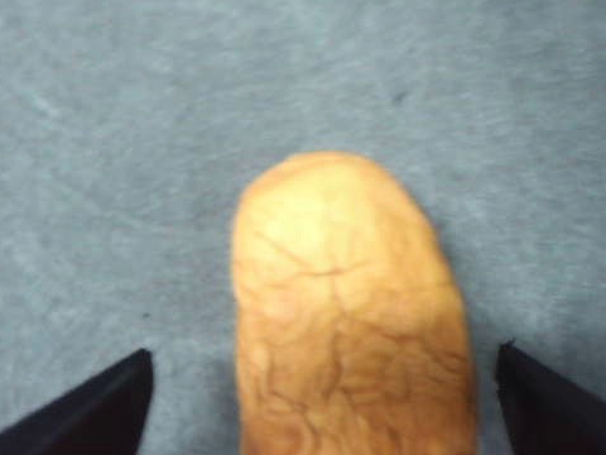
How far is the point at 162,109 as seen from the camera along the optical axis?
0.164 metres

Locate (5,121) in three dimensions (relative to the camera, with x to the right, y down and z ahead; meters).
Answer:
(-0.082, -0.029, 0.161)

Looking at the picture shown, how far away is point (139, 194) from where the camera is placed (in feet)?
0.524

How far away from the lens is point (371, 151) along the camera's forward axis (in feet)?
0.539

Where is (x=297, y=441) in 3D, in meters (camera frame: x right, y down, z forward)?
(-0.001, 0.043, 0.115)

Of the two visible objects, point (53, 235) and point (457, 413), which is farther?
point (53, 235)

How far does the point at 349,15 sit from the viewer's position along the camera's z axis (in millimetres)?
170

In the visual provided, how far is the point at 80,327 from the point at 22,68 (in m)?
0.074

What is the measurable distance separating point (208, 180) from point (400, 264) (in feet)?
0.208

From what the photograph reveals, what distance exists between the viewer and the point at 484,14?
0.172 meters

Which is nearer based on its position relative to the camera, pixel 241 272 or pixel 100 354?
pixel 241 272

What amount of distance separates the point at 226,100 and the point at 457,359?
9.5 cm

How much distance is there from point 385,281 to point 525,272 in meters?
0.059

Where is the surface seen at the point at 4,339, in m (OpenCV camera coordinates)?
(-0.078, 0.029, 0.153)

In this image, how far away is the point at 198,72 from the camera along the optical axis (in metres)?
0.166

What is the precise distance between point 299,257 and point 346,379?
0.091 feet

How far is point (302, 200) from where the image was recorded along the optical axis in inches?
5.10

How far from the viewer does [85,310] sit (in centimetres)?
15.5

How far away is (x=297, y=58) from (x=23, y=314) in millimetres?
103

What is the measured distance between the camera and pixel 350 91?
0.166 meters

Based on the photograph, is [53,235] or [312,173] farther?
[53,235]
